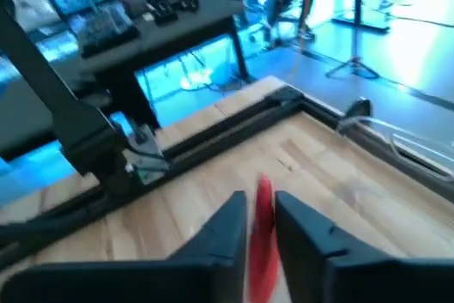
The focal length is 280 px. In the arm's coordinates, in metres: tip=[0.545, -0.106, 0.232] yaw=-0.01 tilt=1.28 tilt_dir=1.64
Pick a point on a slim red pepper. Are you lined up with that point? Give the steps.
Slim red pepper: pixel (261, 225)
Going straight down, the gripper lands at: (266, 202)
Gap right in the picture ≈ -0.003 m
Gap up in the picture ≈ -0.008 m
Picture right, in the arm's axes = (cos(yaw), sin(yaw)) = (cos(-0.01), sin(-0.01)) = (1.000, -0.010)
Picture up, in the arm's axes = (-sin(yaw), cos(yaw)) = (0.010, 1.000)
Move = gap right × picture right + gap up × picture up = -0.003 × (1.000, -0.010) + (-0.008) × (0.010, 1.000) = (-0.003, -0.008) m
Goal = tip + move = (0.545, -0.106) + (-0.003, -0.008) = (0.542, -0.114) m
Length of the move = √((-0.003)² + (-0.008)²) = 0.009 m
Lined up (within 0.02 m)? 0.009 < 0.02, so yes
